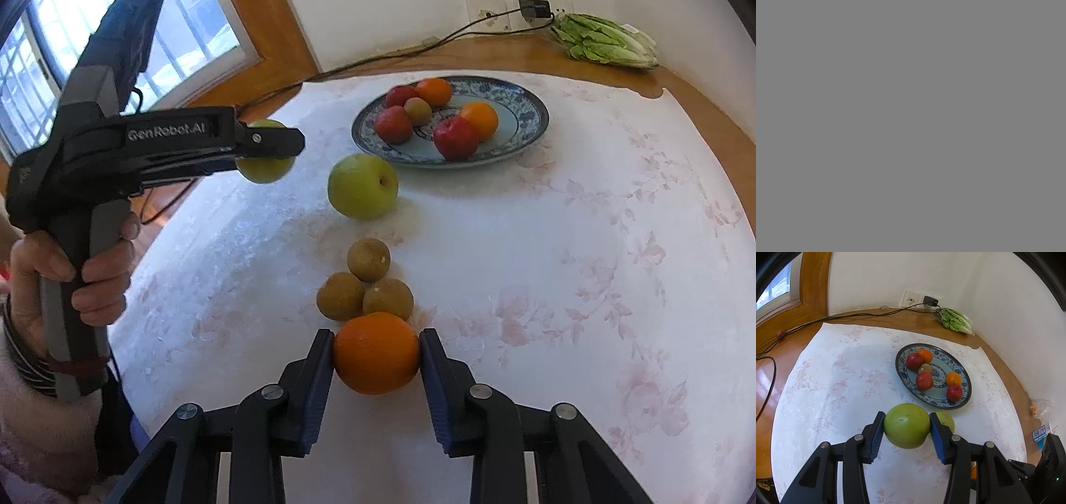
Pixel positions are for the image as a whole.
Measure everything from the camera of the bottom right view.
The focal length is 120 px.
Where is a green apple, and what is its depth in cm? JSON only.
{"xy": [906, 425], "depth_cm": 9.3}
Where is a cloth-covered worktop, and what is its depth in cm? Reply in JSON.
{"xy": [833, 378], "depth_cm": 18.2}
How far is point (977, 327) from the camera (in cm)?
59.4
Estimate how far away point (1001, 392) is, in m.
0.303
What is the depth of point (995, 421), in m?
0.227
